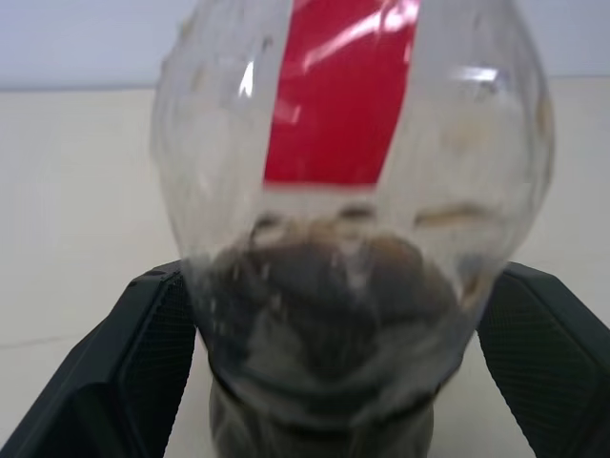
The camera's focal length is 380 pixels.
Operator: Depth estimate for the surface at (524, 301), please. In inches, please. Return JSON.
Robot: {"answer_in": 2.9}
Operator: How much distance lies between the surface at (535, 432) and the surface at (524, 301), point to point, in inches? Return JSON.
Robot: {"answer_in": 1.0}
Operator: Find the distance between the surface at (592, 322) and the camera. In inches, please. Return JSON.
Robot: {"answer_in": 2.6}
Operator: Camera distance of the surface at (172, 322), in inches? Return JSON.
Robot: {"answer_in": 3.0}
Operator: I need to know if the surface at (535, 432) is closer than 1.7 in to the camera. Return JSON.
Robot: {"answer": false}
